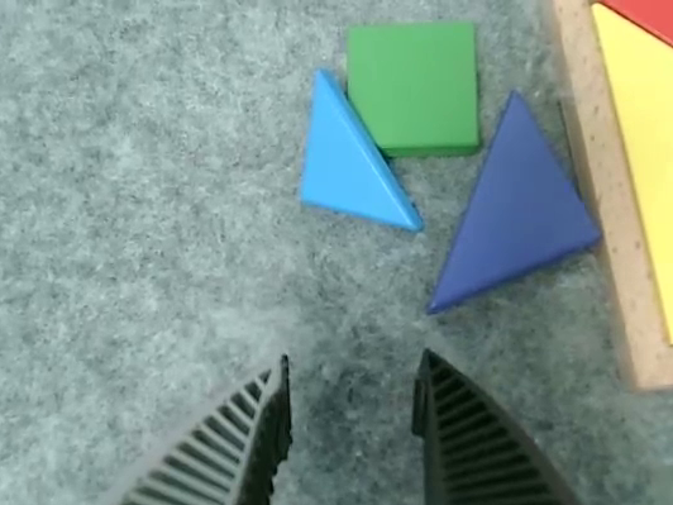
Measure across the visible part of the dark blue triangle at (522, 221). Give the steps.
Real size ≈ 3.3 cm
Opposite edges: (470, 201), (590, 248)
Apparent size = √((590 − 470)² + (248 − 201)²) = 129 px
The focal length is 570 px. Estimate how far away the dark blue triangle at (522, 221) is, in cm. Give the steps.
Depth = focal length × real size / apparent size = 570 × 3.3 / 129 = 14.6 cm
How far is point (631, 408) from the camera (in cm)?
14.5
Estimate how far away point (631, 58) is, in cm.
15.8
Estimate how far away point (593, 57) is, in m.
0.158
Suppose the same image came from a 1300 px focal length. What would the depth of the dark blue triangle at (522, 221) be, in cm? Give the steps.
Depth = focal length × real size / apparent size = 1300 × 3.3 / 129 = 33.3 cm
